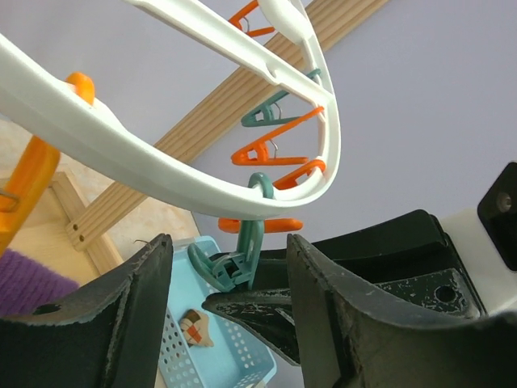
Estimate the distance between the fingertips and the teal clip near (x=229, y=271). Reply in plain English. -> Distance from the claw tips to the teal clip near (x=229, y=271) is estimated at 1.1 inches.
